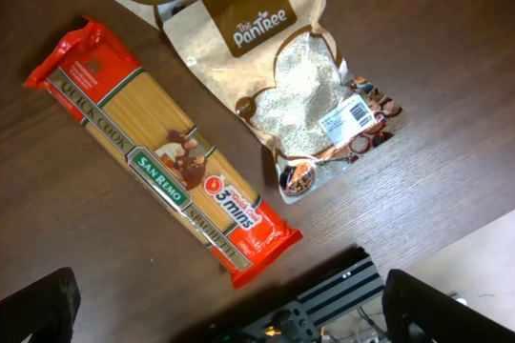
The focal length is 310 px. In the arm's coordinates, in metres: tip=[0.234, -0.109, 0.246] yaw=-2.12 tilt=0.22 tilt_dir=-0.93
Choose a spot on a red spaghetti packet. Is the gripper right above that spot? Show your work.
Red spaghetti packet: pixel (92, 72)
Going straight down, the gripper lands at: (214, 154)
Offset right in the picture ≈ -0.114 m
Offset up in the picture ≈ 0.078 m
Picture right, in the arm's axes = (cos(yaw), sin(yaw)) = (cos(-2.12), sin(-2.12)) = (-0.522, -0.853)
Picture up, in the arm's axes = (-sin(yaw), cos(yaw)) = (0.853, -0.522)
Move = offset right × picture right + offset up × picture up = -0.114 × (-0.522, -0.853) + 0.078 × (0.853, -0.522) = (0.126, 0.057) m
Target = tip + move = (0.234, -0.109) + (0.126, 0.057) = (0.360, -0.052) m
Length of the move = √(0.126² + 0.057²) = 0.138 m
Lined up (within 0.02 m)? 0.138 ≥ 0.02, so no
